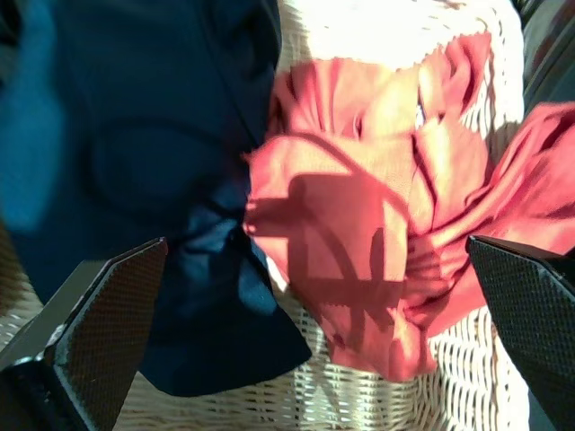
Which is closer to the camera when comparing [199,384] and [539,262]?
[539,262]

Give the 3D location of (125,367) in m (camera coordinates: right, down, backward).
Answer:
(-0.037, 0.036, -0.081)

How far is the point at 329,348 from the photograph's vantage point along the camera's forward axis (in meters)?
0.227

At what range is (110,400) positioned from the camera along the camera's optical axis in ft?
0.245

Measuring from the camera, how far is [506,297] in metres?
0.087

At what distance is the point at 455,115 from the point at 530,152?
0.145ft

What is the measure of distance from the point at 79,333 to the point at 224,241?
0.150 meters

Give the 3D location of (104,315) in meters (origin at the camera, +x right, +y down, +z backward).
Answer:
(-0.037, 0.021, -0.072)

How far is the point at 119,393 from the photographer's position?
78 millimetres

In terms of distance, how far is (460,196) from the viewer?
0.198 meters

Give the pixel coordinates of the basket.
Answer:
(396, 396)

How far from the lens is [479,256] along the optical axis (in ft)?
0.325

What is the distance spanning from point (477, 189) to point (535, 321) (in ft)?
0.454

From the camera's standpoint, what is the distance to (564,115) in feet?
0.580

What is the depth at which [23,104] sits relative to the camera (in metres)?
0.166

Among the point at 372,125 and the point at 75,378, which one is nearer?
the point at 75,378

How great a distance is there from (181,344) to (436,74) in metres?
0.223
